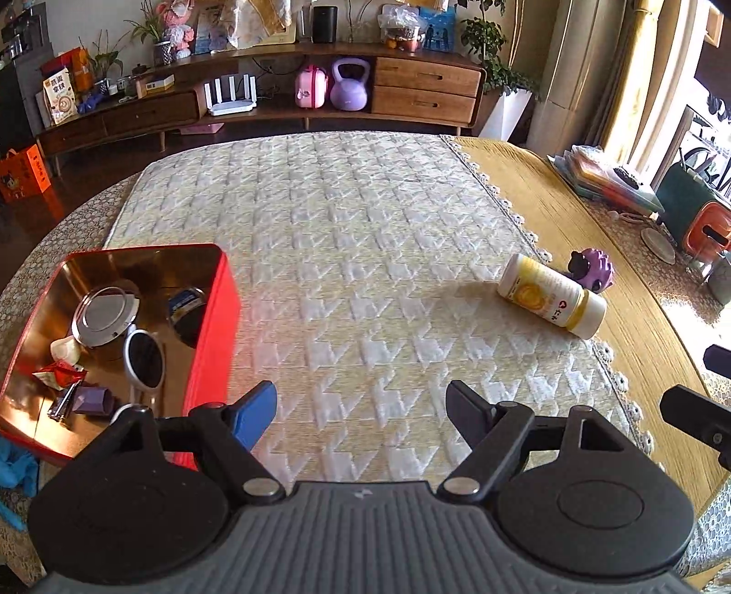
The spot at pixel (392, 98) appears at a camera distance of 138.3cm.
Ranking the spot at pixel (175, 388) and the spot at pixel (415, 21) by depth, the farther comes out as the spot at pixel (415, 21).
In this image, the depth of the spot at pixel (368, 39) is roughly 140.9cm.
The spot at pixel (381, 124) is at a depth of 154.6cm.
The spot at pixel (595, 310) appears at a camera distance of 26.1cm.
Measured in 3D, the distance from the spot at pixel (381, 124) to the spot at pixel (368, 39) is 51.7cm.
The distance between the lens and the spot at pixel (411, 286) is 32.0cm.
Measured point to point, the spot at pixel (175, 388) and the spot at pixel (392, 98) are 156.7cm apart.
